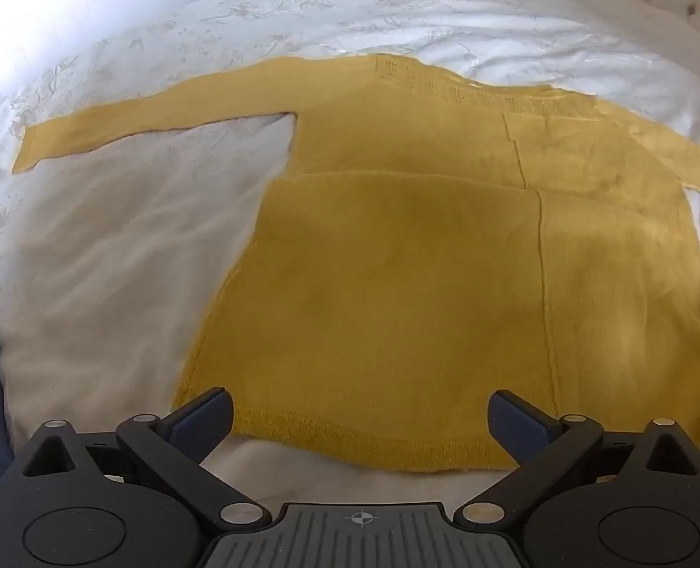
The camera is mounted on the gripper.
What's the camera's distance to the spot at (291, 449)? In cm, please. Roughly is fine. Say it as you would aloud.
Nineteen centimetres

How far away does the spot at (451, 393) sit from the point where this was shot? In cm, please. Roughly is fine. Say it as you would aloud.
Twenty centimetres

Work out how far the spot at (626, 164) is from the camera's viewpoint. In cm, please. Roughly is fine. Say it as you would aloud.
Thirty-three centimetres

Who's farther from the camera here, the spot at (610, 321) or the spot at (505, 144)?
The spot at (505, 144)

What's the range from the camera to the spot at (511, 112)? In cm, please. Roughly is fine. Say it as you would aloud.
Thirty-eight centimetres

